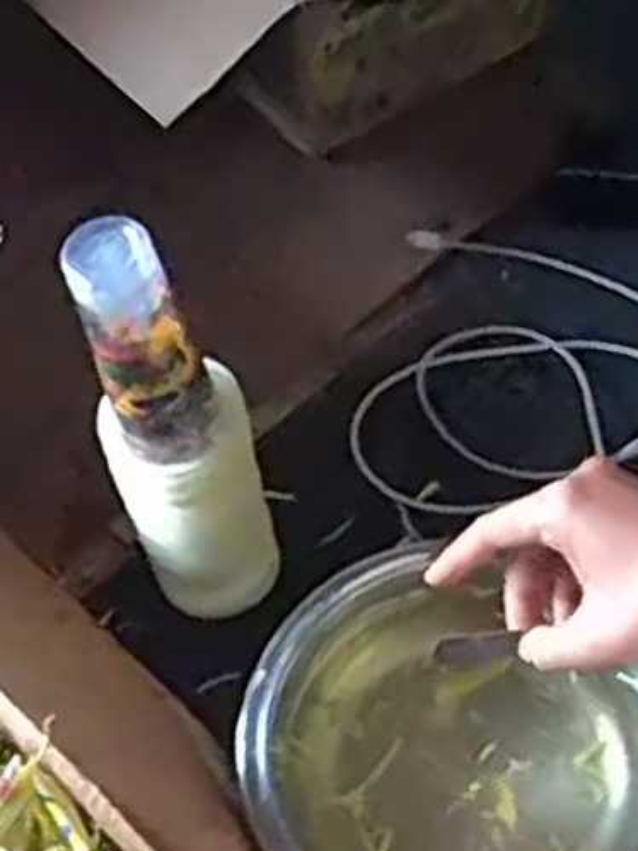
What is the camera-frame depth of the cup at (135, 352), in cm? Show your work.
Edge pixels: (95, 216), (182, 461)
Physical size across the line of sight ≈ 12.0 cm
Size in the image = √((182 − 95)² + (461 − 216)²) = 260 px
Focal length ≈ 1220 px
Depth = focal length × physical size ÷ size in the image = 1220 × 12.0 ÷ 260 = 56.3 cm
